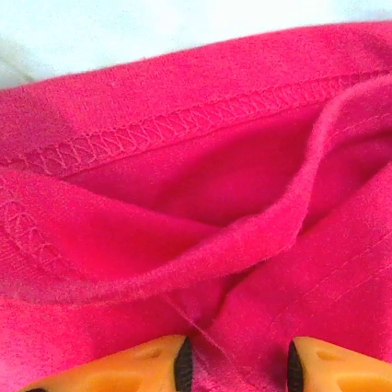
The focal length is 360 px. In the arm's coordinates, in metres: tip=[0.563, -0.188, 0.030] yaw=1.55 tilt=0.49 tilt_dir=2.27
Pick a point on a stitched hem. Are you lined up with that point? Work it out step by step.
Stitched hem: pixel (180, 117)
Spot straight below the gripper: (239, 353)
Error right in the picture ~ -0.013 m
Error up in the picture ~ 0.060 m
Picture right, in the arm's axes = (cos(yaw), sin(yaw)) = (cos(1.55), sin(1.55)) = (0.021, 1.000)
Picture up, in the arm's axes = (-sin(yaw), cos(yaw)) = (-1.000, 0.021)
Move = error right * picture right + error up * picture up = -0.013 * (0.021, 1.000) + 0.060 * (-1.000, 0.021) = (-0.060, -0.012) m
Target = tip + move = (0.563, -0.188) + (-0.060, -0.012) = (0.503, -0.200) m
Distance to move = sqrt((-0.060)**2 + (-0.012)**2) = 0.061 m
Lined up (within 0.02 m)? 0.061 >= 0.02, so no
